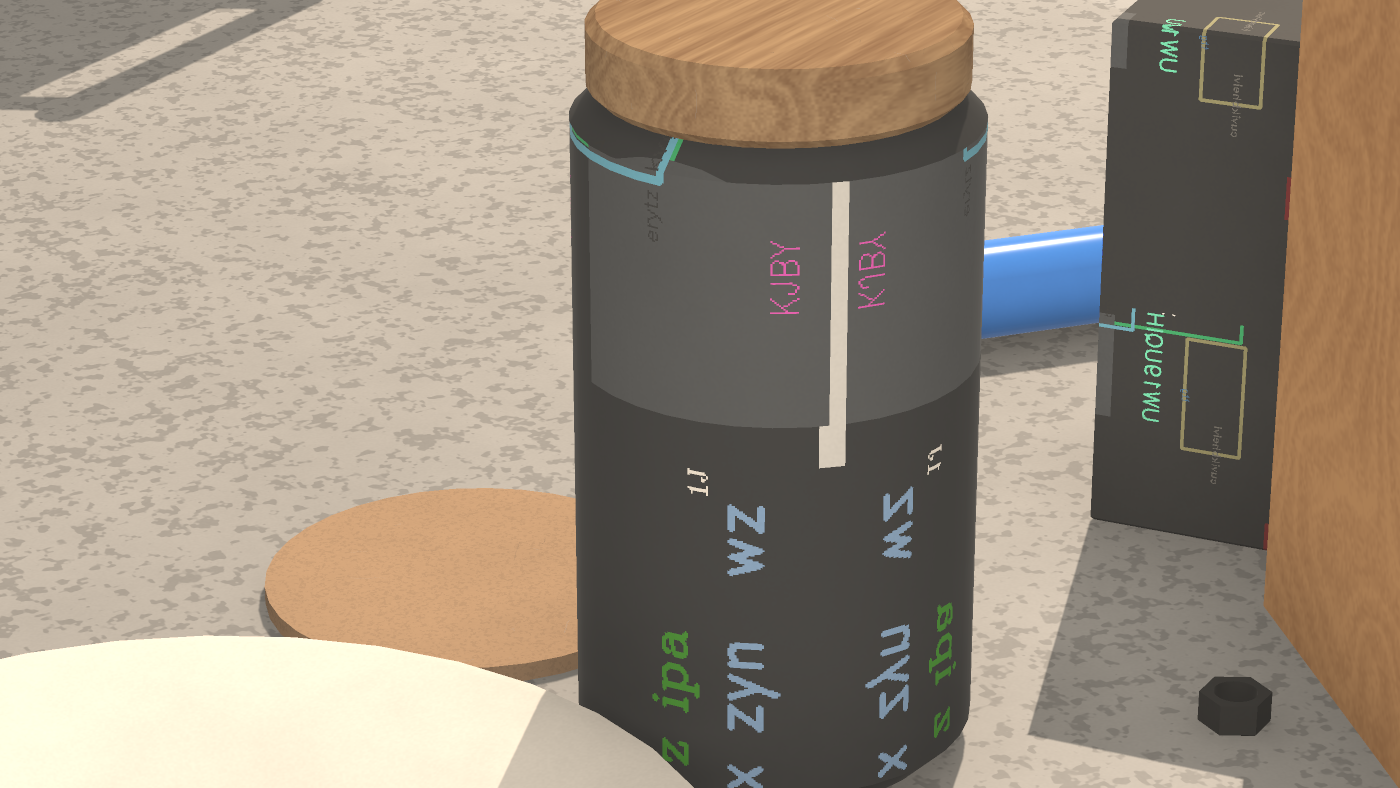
Q: 100 centimetres — is the jar at column 778, row 382 closer than that to the camera? Write 1 for yes and 0 for no.
A: 1
Q: 40 centimetres — is the point at column 1122, row 499 closer than that to the camera? Write 1 for yes and 0 for no.
A: 0
Q: 50 centimetres — is the nut at column 1235, row 706 closer than that to the camera? Write 1 for yes and 0 for no.
A: 0
Q: 40 centimetres — is the point at column 1116, row 337 closer than that to the camera? Write 1 for yes and 0 for no.
A: 0
